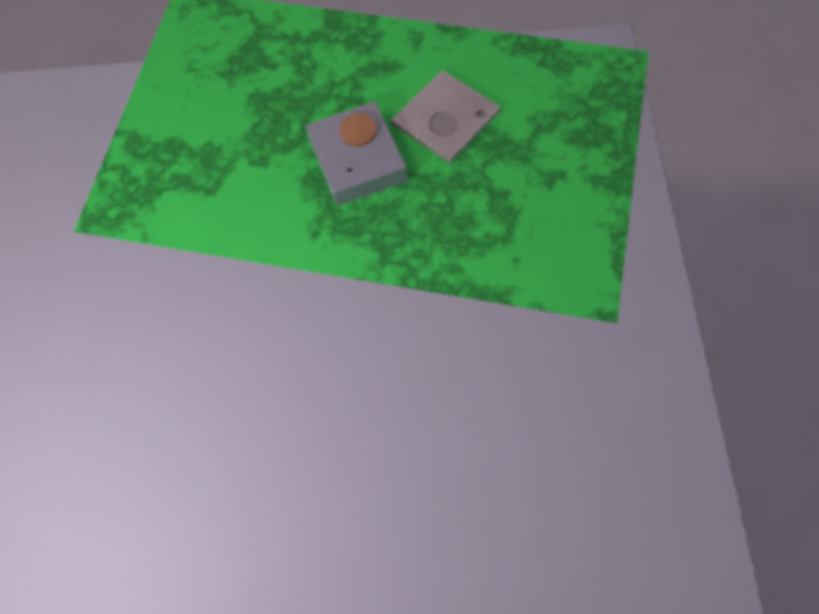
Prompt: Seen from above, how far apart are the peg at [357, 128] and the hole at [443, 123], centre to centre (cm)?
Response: 10 cm

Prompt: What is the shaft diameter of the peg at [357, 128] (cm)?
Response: 4 cm

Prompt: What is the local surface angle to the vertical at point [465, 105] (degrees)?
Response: 89°

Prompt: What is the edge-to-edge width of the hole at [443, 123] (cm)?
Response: 4 cm

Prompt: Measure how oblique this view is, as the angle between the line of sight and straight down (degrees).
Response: 25°

